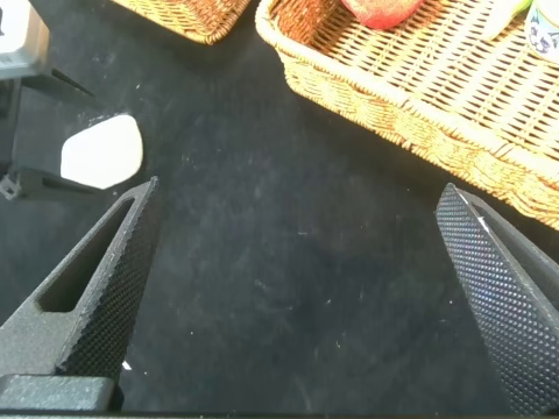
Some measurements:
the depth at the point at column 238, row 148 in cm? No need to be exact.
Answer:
32 cm.
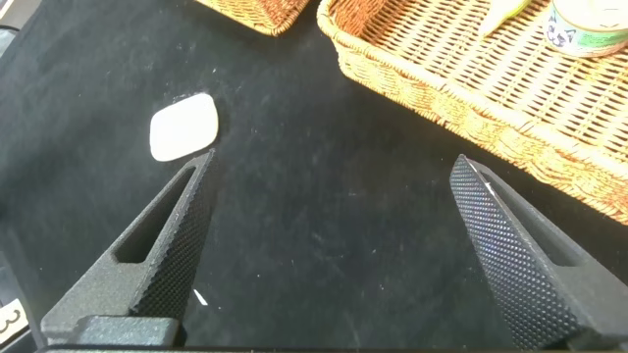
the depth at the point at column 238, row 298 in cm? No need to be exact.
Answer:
30 cm.
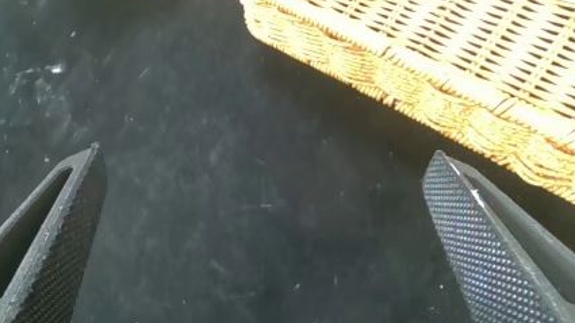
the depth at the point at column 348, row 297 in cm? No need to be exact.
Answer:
25 cm.
